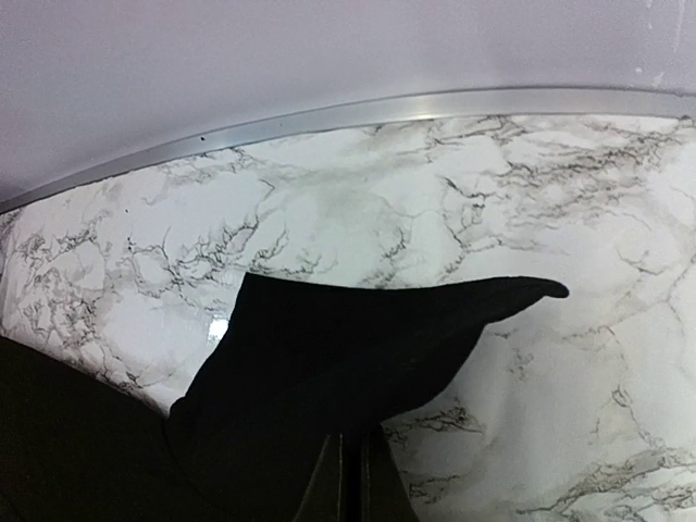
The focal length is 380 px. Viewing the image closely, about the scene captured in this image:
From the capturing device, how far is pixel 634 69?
6.59 inches

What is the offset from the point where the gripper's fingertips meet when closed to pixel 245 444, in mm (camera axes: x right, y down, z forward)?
(-60, 64, 116)

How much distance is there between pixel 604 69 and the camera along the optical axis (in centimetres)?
17.6

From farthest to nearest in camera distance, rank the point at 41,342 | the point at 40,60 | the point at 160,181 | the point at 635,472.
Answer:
1. the point at 41,342
2. the point at 160,181
3. the point at 40,60
4. the point at 635,472

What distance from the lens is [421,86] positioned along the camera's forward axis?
23.0 cm

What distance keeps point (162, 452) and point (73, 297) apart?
203 millimetres

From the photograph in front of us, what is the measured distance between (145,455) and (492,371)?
0.826 ft

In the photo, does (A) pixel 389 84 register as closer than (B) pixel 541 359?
No

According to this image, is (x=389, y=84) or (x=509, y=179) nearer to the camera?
(x=509, y=179)

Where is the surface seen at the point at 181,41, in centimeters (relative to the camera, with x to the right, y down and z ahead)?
(-10.3, -14.1, 20.2)

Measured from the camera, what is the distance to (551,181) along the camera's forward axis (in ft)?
0.620

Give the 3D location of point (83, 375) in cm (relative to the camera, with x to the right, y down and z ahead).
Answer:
(-24.5, 11.2, 28.9)

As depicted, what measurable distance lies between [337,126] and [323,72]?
40mm

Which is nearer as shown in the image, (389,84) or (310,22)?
(310,22)

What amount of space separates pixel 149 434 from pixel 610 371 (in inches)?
12.30

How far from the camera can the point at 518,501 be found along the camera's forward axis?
153 mm

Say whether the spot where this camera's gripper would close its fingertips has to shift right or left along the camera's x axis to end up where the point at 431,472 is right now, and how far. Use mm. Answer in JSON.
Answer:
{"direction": "right", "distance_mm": 48}

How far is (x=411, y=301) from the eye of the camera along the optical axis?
20.3 cm

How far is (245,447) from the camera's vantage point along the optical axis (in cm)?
20.9

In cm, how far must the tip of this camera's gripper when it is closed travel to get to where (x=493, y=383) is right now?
11.5

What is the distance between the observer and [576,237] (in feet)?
0.580

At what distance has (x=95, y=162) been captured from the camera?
0.369 metres

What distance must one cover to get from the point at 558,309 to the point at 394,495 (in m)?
0.152

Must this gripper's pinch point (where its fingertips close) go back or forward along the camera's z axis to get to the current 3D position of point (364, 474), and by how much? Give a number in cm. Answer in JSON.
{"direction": "back", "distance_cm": 2.1}

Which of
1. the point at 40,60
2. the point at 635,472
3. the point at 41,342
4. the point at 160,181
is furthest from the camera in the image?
the point at 41,342

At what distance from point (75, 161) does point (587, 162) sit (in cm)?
50.8

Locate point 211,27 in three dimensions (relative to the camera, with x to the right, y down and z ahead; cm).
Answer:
(-7.8, -14.1, 19.1)
